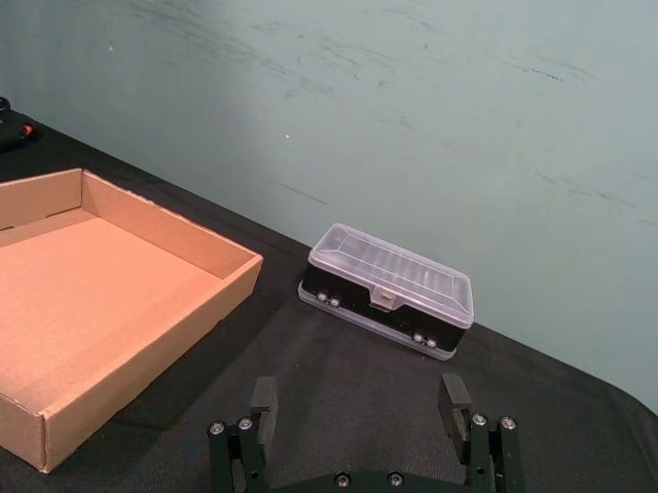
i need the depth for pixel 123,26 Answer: approximately 76.0 cm
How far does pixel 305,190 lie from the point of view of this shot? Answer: approximately 75.1 cm
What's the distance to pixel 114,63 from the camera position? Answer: approximately 79.4 cm
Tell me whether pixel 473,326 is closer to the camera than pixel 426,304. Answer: no
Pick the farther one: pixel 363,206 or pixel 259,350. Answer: pixel 363,206
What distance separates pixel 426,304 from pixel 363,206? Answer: approximately 39.3 cm
